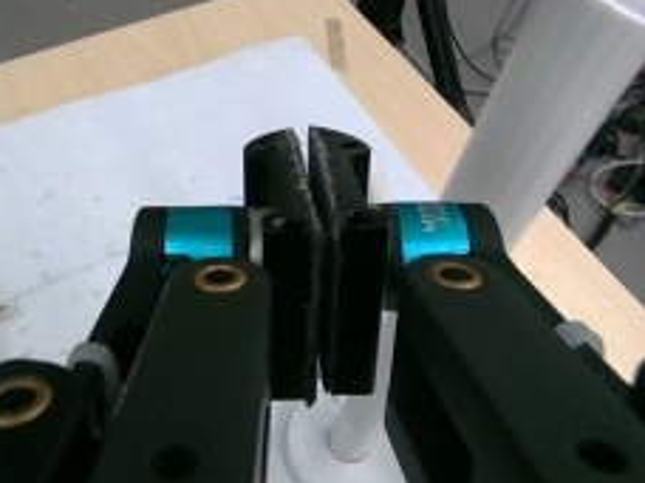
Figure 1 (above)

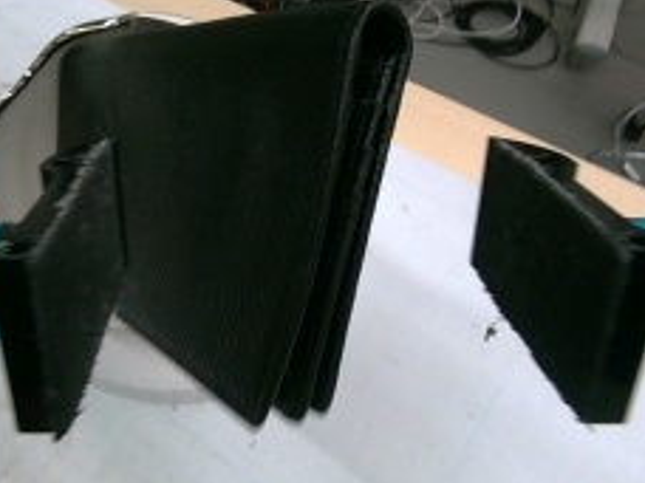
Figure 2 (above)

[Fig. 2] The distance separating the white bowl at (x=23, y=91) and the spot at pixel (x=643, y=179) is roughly 1263 millimeters.
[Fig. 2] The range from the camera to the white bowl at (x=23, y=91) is 249 millimeters.
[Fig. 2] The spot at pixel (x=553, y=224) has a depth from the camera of 94 millimeters.
